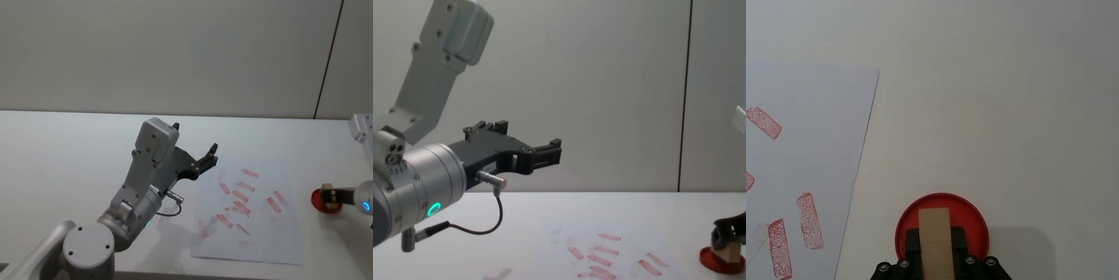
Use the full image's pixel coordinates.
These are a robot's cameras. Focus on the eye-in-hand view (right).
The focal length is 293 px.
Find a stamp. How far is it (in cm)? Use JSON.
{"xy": [936, 249], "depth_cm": 15.9}
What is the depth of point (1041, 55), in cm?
25.7
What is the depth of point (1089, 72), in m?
0.250
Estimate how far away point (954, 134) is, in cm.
23.4
